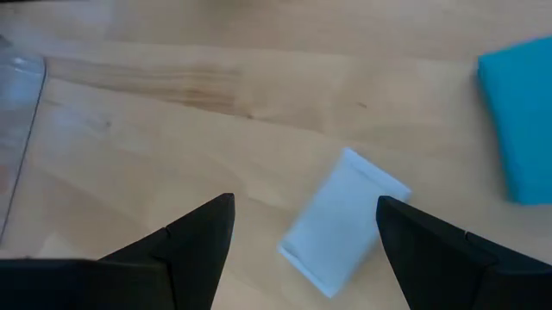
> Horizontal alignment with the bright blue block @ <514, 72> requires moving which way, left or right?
Right
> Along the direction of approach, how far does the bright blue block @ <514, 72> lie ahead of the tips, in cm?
1.3 cm
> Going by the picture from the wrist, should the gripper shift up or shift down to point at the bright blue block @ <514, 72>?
Up
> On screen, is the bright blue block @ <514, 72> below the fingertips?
No
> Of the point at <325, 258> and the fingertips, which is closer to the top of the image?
The fingertips
